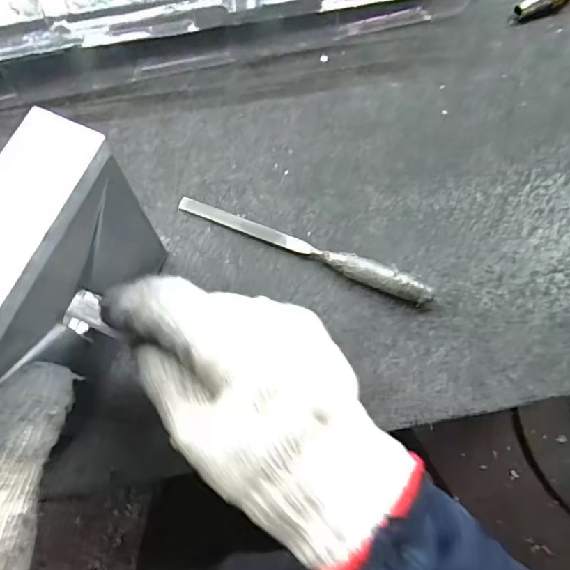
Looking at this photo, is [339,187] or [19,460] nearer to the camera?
[19,460]

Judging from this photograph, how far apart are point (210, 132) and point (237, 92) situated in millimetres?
39

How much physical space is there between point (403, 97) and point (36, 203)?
27.8 cm

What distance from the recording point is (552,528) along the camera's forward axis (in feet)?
3.290

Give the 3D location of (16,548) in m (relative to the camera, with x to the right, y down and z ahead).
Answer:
(-0.106, 0.104, 0.192)

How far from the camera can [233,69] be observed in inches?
14.62

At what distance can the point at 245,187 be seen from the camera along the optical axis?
0.343m

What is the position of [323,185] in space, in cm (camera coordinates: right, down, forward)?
(2.7, -7.0, 34.3)

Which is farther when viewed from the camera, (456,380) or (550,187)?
(550,187)

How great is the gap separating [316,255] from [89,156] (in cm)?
15.8

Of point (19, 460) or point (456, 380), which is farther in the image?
point (456, 380)

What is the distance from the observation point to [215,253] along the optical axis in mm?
327

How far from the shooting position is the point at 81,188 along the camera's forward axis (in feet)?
0.651

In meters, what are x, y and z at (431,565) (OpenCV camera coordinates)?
(0.060, 0.115, 0.199)

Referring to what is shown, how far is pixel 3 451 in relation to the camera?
18.6 cm

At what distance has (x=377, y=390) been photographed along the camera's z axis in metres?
0.300

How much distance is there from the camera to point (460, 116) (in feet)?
1.187

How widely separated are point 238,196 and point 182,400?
0.547ft

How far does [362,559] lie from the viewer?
0.656ft

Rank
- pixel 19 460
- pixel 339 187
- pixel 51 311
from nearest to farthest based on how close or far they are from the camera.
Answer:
1. pixel 19 460
2. pixel 51 311
3. pixel 339 187

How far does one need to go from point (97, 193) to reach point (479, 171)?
26.4 centimetres

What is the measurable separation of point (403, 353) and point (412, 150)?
148 mm

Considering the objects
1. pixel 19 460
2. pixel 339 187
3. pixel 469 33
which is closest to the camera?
pixel 19 460
